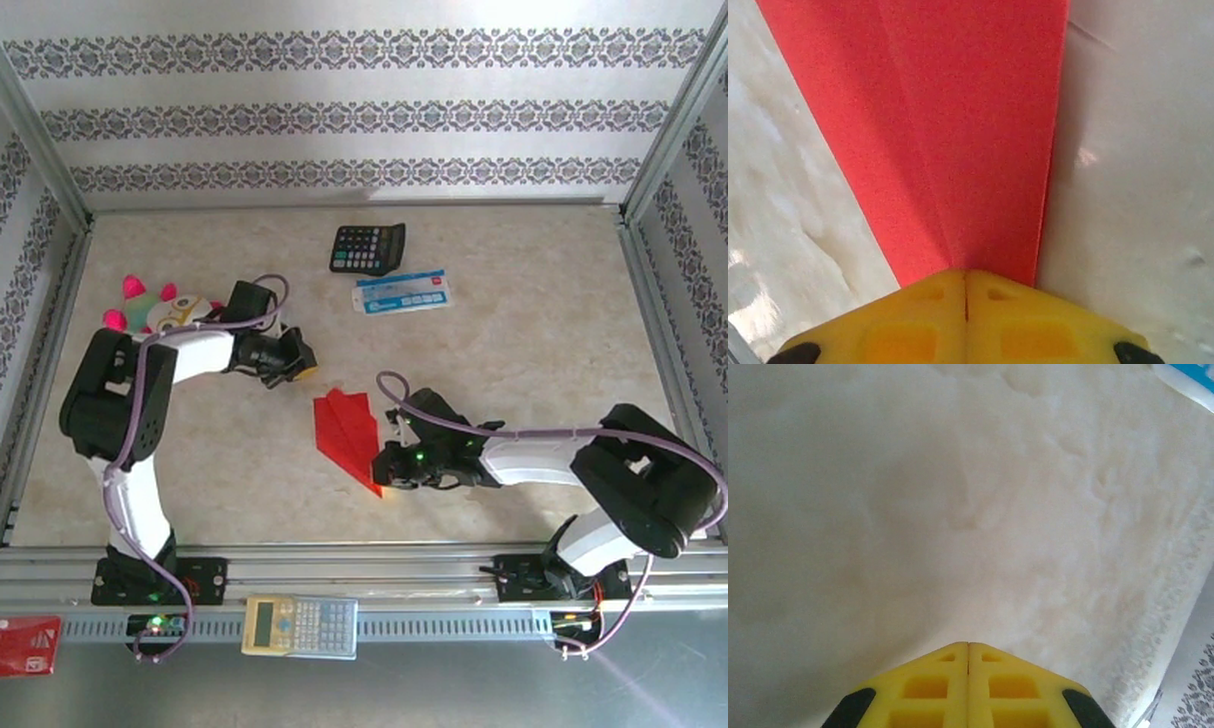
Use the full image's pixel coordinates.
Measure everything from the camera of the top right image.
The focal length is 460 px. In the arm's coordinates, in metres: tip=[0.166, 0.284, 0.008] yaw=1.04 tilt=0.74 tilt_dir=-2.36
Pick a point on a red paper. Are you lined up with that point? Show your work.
Red paper: pixel (940, 45)
Spot straight below the gripper: (972, 289)
Offset right in the image ≈ -0.005 m
Offset up in the image ≈ 0.050 m
Image right, in the arm's axes = (cos(yaw), sin(yaw)) = (cos(1.04), sin(1.04)) = (0.506, 0.862)
Image up, in the arm's axes = (-sin(yaw), cos(yaw)) = (-0.862, 0.506)
Move = offset right × image right + offset up × image up = -0.005 × (0.506, 0.862) + 0.050 × (-0.862, 0.506) = (-0.046, 0.021) m
New position = tip + move = (0.166, 0.284) + (-0.046, 0.021) = (0.120, 0.305) m
Length of the move = √((-0.046)² + 0.021²) = 0.051 m
Lined up (within 0.02 m)? 0.051 ≥ 0.02, so no
